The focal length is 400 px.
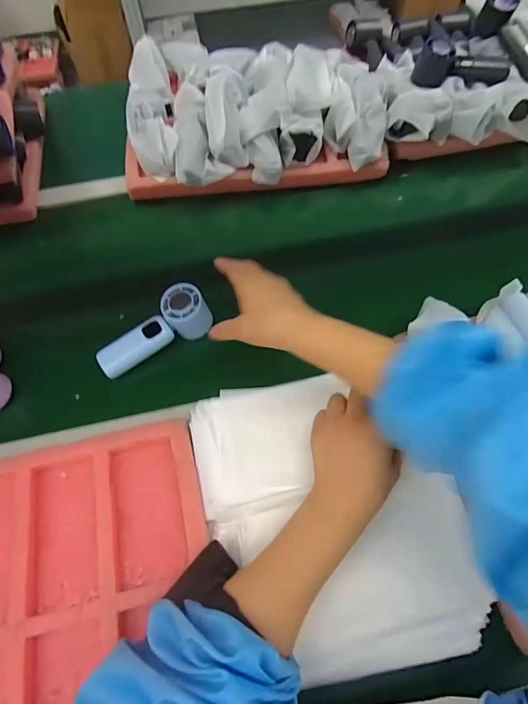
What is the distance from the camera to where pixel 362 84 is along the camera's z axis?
0.679m

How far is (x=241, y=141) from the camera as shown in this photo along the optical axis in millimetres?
662

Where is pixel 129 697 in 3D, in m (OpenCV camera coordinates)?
(-0.091, 0.233, 0.261)

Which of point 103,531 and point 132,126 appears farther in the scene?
point 132,126

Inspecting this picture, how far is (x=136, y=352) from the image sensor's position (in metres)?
0.505

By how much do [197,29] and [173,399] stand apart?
8.316 ft

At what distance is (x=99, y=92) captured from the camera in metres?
0.873

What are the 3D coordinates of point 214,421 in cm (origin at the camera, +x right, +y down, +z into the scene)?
(-5.3, 7.6, 42.7)

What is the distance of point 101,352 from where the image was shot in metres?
0.504

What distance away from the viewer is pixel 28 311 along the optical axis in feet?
2.801

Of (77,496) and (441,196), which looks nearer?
(77,496)

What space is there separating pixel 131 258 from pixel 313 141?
42.6 cm

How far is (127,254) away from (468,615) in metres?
0.794

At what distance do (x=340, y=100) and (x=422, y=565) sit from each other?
663 millimetres

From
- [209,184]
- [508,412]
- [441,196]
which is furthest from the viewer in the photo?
[441,196]

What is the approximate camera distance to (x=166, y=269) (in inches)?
34.04

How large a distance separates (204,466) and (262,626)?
0.513ft

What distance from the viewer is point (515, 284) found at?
49.1 centimetres

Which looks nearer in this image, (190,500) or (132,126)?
(190,500)

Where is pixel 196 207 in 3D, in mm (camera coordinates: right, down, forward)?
(-124, -265, 740)

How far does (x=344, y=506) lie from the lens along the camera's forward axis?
35.0cm

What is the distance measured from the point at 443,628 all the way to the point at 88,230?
0.797 metres

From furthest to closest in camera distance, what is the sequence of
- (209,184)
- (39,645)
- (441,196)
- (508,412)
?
(441,196) → (209,184) → (39,645) → (508,412)
